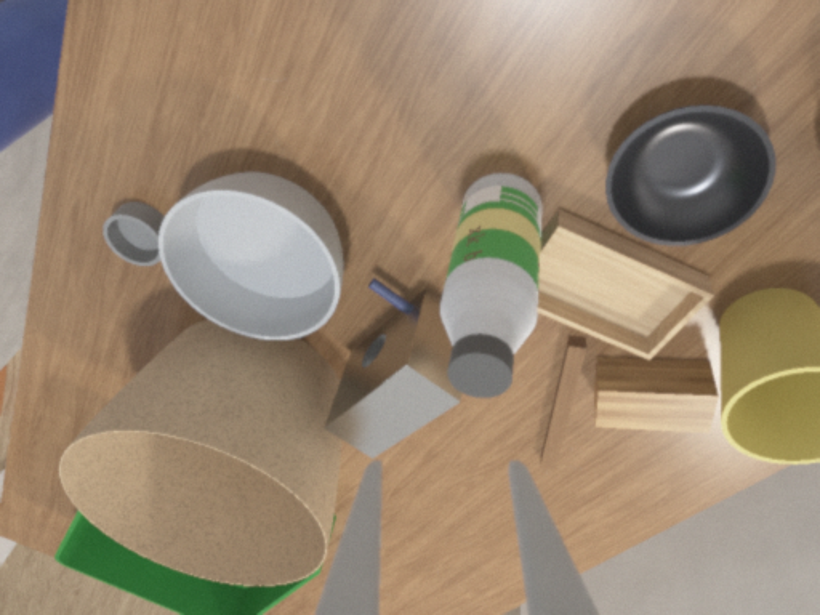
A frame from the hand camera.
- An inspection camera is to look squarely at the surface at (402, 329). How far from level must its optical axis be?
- approximately 0°
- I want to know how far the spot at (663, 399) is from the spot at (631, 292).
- approximately 3.2 in
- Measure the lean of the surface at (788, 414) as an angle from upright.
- approximately 9°
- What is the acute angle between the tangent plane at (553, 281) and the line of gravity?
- approximately 90°
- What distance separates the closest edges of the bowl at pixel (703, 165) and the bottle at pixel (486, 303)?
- approximately 1.5 in
